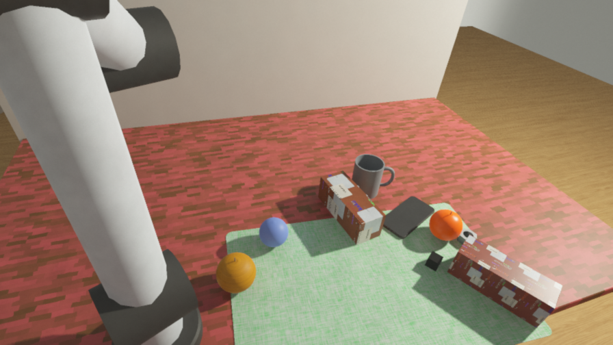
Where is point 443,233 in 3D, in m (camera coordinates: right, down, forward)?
(0.322, 0.144, 0.798)

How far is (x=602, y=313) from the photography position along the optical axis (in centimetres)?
160.9

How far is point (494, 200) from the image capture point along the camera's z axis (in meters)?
0.971

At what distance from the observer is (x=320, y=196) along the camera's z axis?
2.996ft

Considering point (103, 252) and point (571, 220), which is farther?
point (571, 220)

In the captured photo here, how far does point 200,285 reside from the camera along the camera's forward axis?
69.5cm

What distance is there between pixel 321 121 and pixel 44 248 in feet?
2.916

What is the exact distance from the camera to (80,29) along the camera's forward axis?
30.7 cm

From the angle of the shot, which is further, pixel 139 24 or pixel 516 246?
pixel 516 246

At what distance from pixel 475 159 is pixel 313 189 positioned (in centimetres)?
57.4

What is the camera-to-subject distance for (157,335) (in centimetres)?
53.0

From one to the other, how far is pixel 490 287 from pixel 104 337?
74.5 centimetres

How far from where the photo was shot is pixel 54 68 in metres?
0.294

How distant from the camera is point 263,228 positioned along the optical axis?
75.1cm

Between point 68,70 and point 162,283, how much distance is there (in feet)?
1.041

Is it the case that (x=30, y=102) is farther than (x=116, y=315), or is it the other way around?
(x=116, y=315)

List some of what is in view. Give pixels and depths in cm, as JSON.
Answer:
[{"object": "phone", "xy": [407, 216], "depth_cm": 88.1}, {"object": "box", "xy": [505, 280], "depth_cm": 67.0}, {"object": "cube", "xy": [434, 261], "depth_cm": 75.0}]

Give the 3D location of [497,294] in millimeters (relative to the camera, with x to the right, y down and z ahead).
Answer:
(391, 250, 696)
